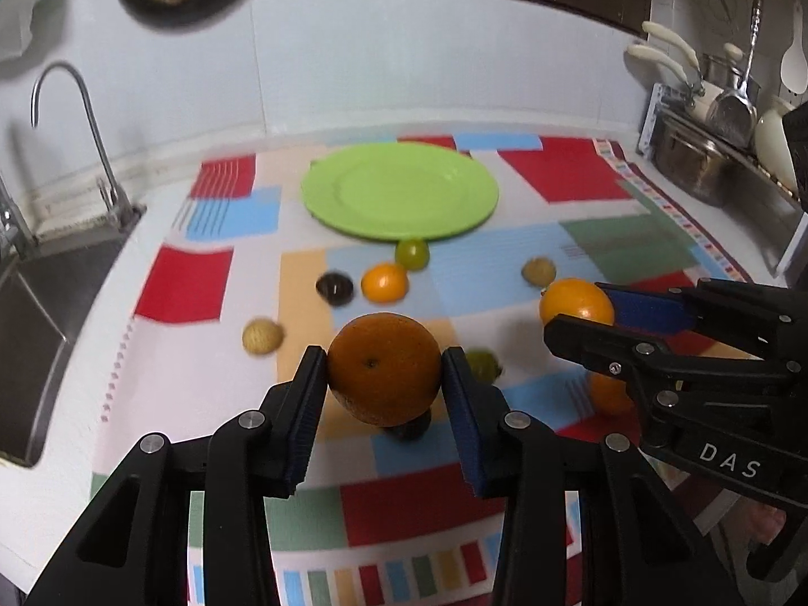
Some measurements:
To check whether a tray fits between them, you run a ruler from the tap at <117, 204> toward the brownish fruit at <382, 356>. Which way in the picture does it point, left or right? Right
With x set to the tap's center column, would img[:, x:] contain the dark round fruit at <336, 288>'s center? Yes
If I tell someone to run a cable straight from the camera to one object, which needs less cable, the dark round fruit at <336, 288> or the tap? The dark round fruit
